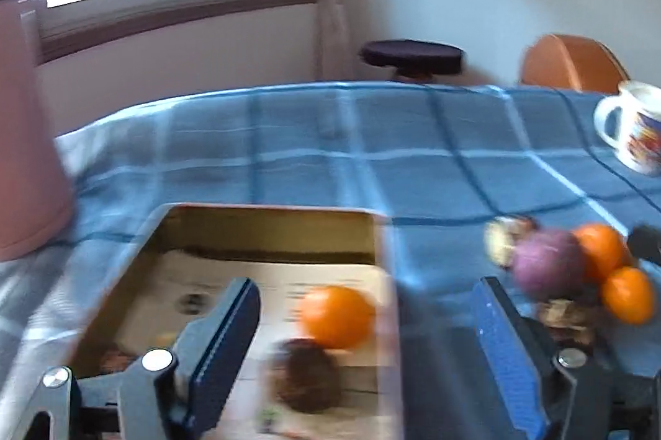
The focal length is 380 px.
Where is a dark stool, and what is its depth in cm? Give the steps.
Pixel: (412, 54)
Edge pixels: (360, 57), (463, 65)
Span in pixels = √((463 - 360)² + (65 - 57)²) = 103 px
Real span ≈ 57.5 cm
Depth = focal length · real span / span in pixels = 380 · 57.5 / 103 = 212.1 cm
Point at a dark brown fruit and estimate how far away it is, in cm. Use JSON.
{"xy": [306, 375], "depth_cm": 15.1}
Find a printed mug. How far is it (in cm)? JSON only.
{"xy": [643, 125], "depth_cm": 37.0}
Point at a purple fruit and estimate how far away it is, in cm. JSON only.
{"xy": [547, 263], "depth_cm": 20.2}
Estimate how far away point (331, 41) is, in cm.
230.2
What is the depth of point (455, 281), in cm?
23.9
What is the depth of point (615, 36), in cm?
193.8
